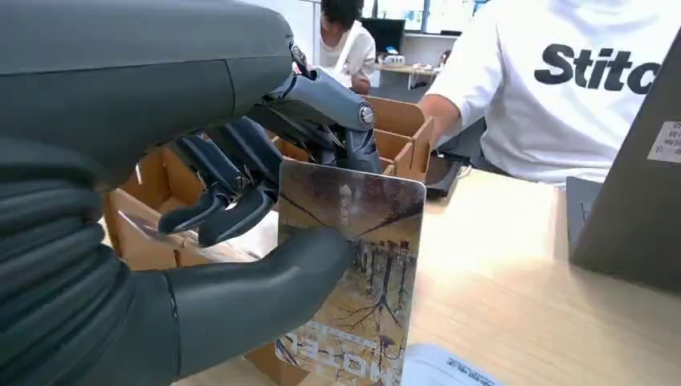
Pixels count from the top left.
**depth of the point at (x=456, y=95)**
About 67.1 cm.

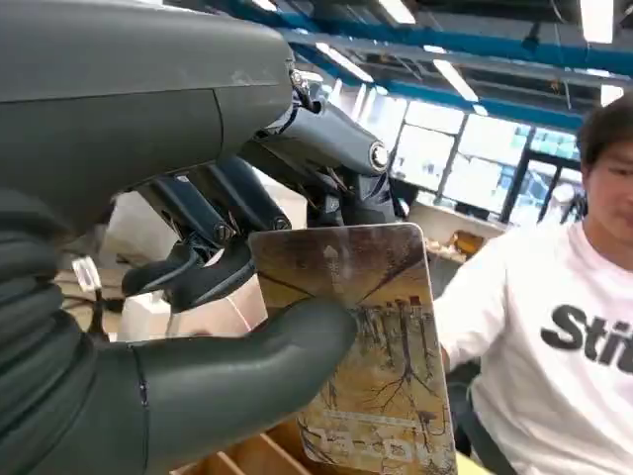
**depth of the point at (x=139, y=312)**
About 47.7 cm.

